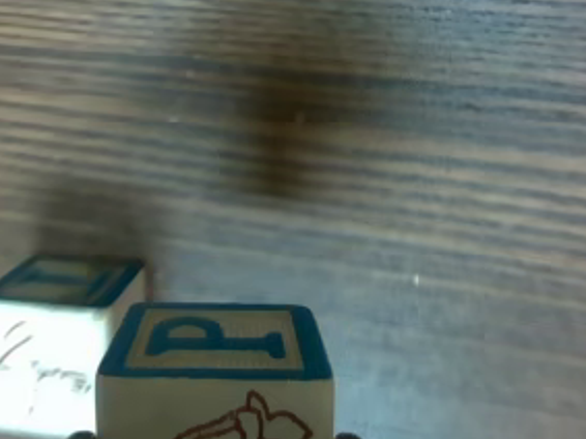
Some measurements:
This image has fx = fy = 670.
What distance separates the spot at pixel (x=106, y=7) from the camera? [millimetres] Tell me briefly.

Seen from the camera, the spot at pixel (x=106, y=7) lies at a depth of 144 mm.

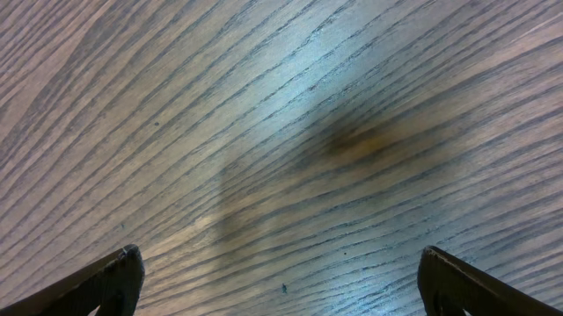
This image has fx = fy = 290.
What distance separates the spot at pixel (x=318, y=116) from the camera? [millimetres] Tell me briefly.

Seen from the camera, the spot at pixel (x=318, y=116) lies at a depth of 134 mm.

